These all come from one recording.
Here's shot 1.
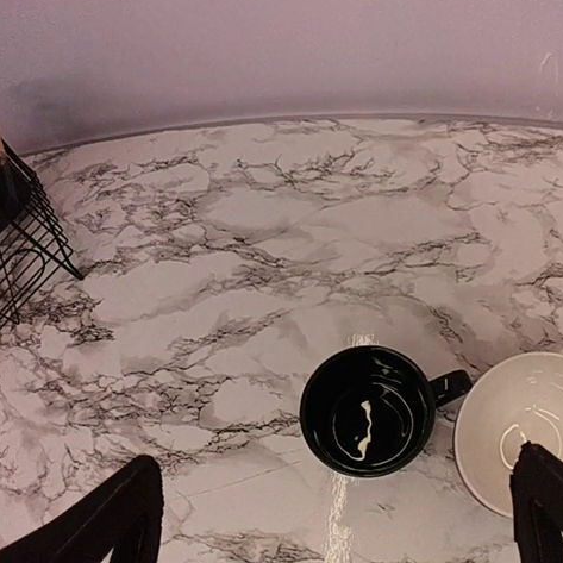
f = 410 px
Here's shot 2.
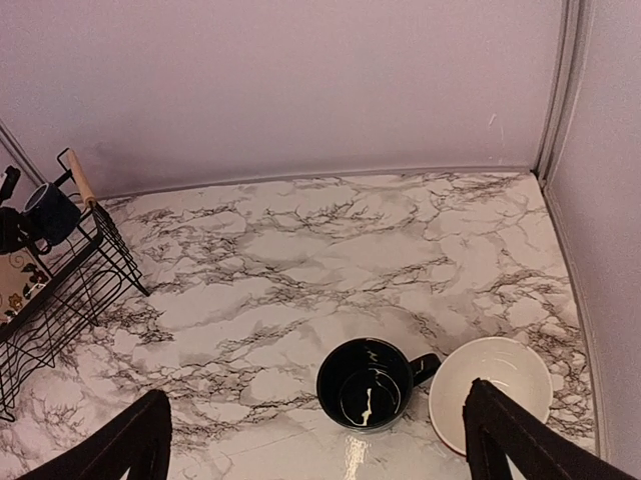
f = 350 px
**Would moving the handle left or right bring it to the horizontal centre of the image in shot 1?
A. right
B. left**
B

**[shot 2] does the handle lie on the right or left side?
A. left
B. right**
B

